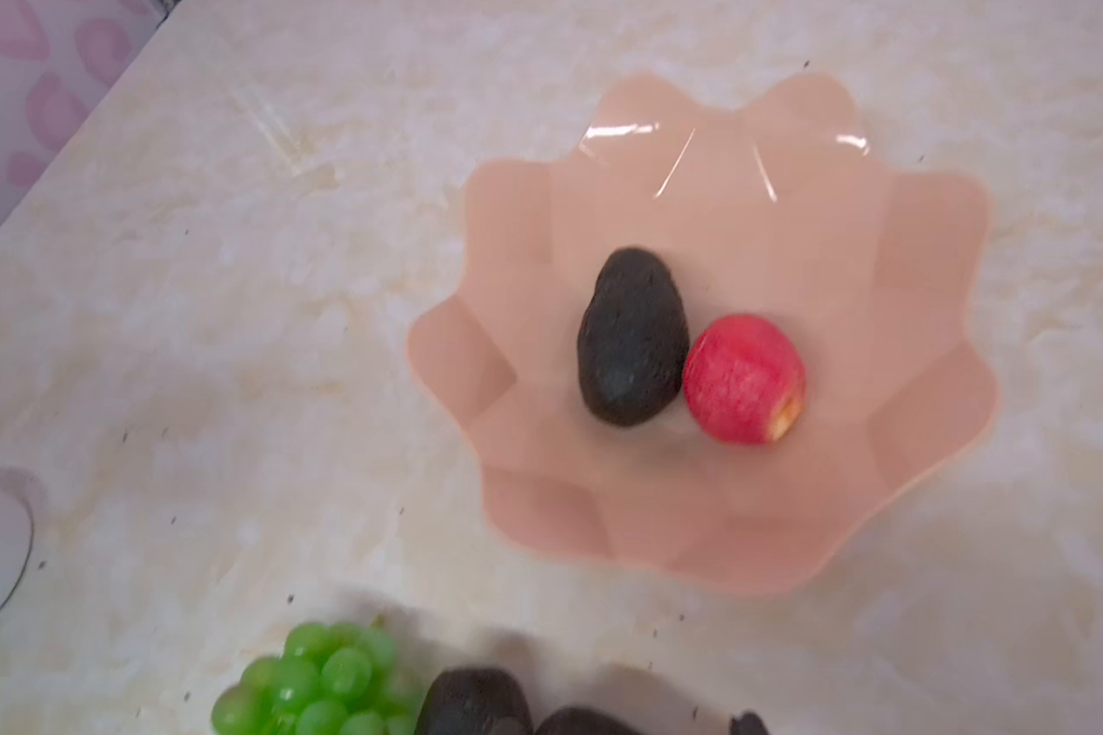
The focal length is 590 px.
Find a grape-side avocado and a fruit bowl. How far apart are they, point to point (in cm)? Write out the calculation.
Grape-side avocado: at (632, 334), depth ≈ 25.8 cm
Fruit bowl: at (794, 232), depth ≈ 30.7 cm
Gap in the image plane ≈ 10.3 cm
Depth gap = 30.7 - 25.8 = 4.9 cm
Total distance = √(gap in the image plane² + depth gap²) = √(10.3² + 4.9²) = 11.4 cm
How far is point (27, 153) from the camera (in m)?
0.535
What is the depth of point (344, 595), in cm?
28.8
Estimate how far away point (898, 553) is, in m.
0.255
